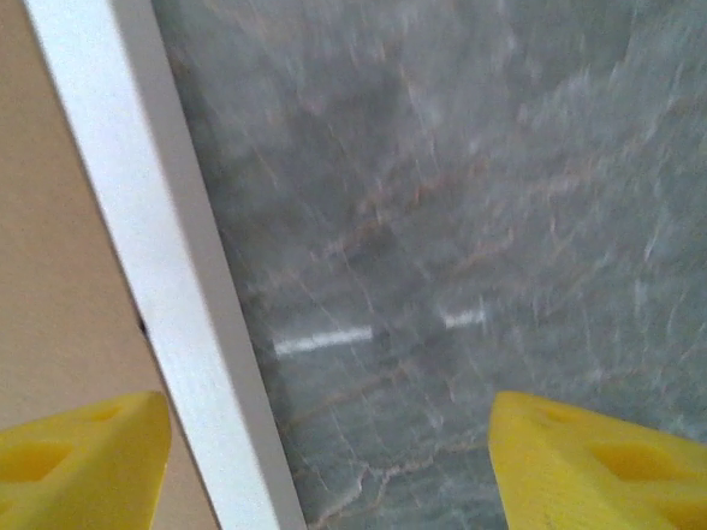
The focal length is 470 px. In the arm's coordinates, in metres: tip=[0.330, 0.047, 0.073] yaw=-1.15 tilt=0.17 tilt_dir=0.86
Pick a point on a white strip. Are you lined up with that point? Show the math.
White strip: pixel (88, 4)
Where the gripper would land: (341, 295)
Offset right in the picture: about -0.057 m
Offset up in the picture: about 0.081 m
Picture right, in the arm's axes = (cos(yaw), sin(yaw)) = (cos(-1.15), sin(-1.15)) = (0.408, -0.913)
Picture up, in the arm's axes = (-sin(yaw), cos(yaw)) = (0.913, 0.408)
Move = offset right * picture right + offset up * picture up = -0.057 * (0.408, -0.913) + 0.081 * (0.913, 0.408) = (0.051, 0.085) m
Goal = tip + move = (0.330, 0.047) + (0.051, 0.085) = (0.381, 0.132) m
Distance to move = sqrt(0.051^2 + 0.085^2) = 0.099 m
Lined up (within 0.02 m)? 0.099 >= 0.02, so no
